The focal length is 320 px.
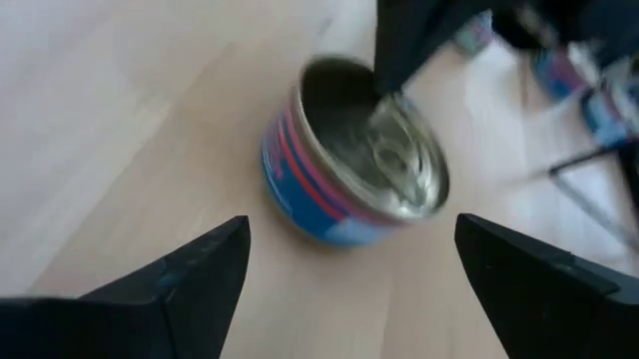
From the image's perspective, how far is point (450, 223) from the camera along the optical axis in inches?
8.97

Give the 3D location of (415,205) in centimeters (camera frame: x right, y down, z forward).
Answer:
(4.4, 1.2, 14.5)

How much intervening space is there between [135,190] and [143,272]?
0.072m

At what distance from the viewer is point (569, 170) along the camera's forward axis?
386 mm

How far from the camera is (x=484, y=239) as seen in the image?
0.088 meters

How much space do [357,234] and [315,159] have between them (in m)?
0.042

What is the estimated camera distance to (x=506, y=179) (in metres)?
0.295

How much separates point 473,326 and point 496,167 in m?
0.153

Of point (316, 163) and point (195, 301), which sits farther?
point (316, 163)

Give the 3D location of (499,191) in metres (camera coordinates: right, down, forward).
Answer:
(0.159, 0.011, 0.280)

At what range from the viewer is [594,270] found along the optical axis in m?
0.065

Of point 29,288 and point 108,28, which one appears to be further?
point 108,28

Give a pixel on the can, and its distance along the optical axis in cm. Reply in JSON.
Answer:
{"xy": [349, 160], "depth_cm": 13.6}

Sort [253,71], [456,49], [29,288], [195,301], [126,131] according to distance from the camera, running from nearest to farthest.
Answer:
[195,301] < [29,288] < [126,131] < [253,71] < [456,49]

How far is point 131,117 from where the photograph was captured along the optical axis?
13.9cm

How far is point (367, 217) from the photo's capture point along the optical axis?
0.447 feet

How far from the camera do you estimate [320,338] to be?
14.7 centimetres
